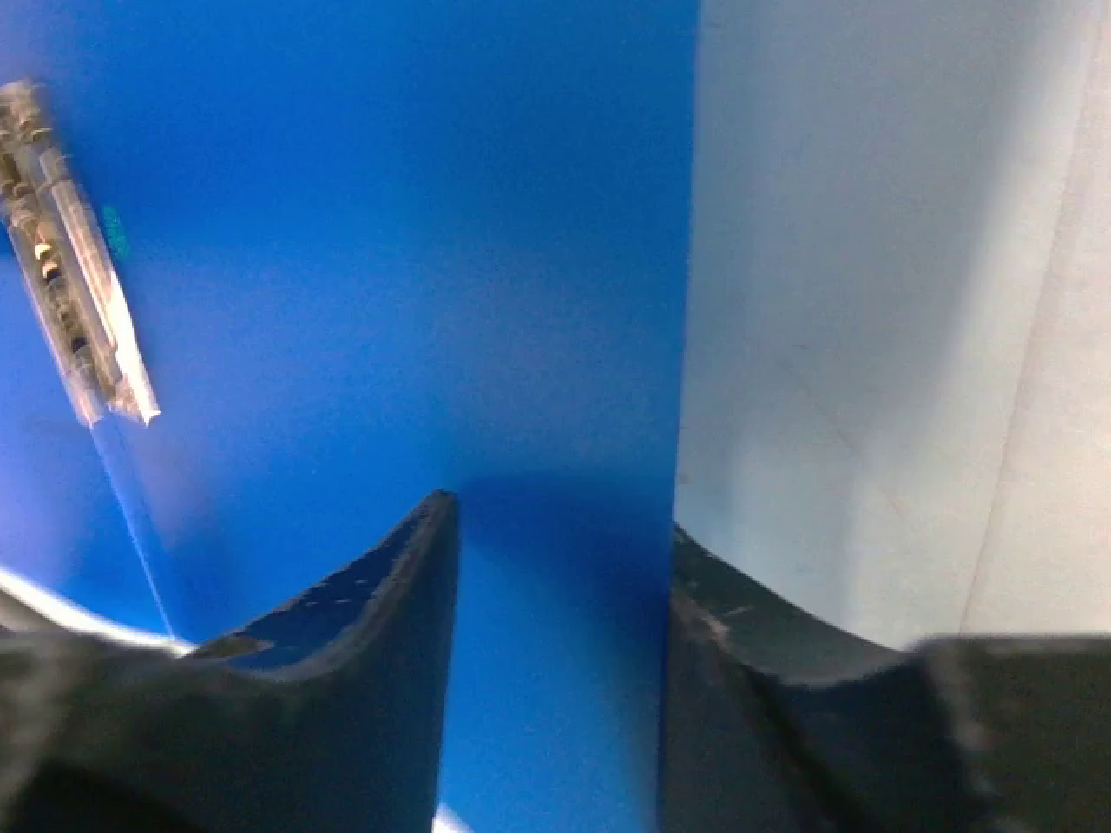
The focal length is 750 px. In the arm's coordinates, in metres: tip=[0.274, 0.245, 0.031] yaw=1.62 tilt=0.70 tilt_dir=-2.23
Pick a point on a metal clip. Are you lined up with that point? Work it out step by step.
Metal clip: at (46, 212)
Spot straight below the gripper: (538, 505)
Error right in the image ≈ -0.163 m
Error up in the image ≈ 0.042 m
Image right, in the arm's axes = (cos(yaw), sin(yaw)) = (cos(1.62), sin(1.62)) = (-0.049, 0.999)
Image up, in the arm's axes = (-sin(yaw), cos(yaw)) = (-0.999, -0.049)
Move = error right * image right + error up * image up = -0.163 * (-0.049, 0.999) + 0.042 * (-0.999, -0.049) = (-0.034, -0.165) m
Target = tip + move = (0.274, 0.245) + (-0.034, -0.165) = (0.240, 0.080) m
Length of the move = sqrt((-0.034)^2 + (-0.165)^2) = 0.168 m
Lined up (within 0.02 m)? 0.168 >= 0.02, so no
